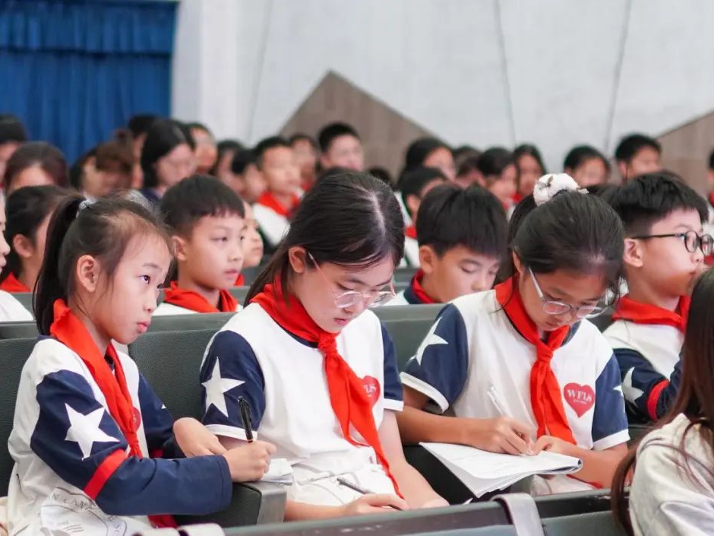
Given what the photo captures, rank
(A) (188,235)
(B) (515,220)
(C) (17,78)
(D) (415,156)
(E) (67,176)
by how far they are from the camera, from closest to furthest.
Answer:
(B) (515,220) → (A) (188,235) → (E) (67,176) → (D) (415,156) → (C) (17,78)

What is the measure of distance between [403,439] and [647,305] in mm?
765

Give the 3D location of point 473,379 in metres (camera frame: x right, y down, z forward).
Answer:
(0.26, 0.24, 2.39)

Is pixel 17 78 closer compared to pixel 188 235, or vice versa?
pixel 188 235

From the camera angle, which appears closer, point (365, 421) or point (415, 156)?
point (365, 421)

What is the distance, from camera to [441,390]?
237cm

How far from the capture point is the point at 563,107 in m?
7.78

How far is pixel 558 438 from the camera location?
2289 mm

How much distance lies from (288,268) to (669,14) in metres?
5.75

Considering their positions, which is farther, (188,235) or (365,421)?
(188,235)

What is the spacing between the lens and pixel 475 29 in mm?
8198

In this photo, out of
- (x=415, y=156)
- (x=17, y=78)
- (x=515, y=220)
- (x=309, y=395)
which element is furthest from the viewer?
(x=17, y=78)

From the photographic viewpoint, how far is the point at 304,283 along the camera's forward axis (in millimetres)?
2103

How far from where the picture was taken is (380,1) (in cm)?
884

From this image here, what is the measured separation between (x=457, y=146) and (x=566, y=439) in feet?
20.2

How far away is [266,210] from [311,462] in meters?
3.99

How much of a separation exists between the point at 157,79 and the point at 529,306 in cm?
761

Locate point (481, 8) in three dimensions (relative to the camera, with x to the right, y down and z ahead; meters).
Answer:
(0.93, -1.93, 8.16)

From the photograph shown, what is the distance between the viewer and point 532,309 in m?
2.33

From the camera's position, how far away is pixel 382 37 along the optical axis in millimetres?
8829

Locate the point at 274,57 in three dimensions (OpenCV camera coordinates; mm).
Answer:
(-720, -1838, 9537)

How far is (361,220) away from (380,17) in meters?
7.03

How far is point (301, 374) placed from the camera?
2089mm
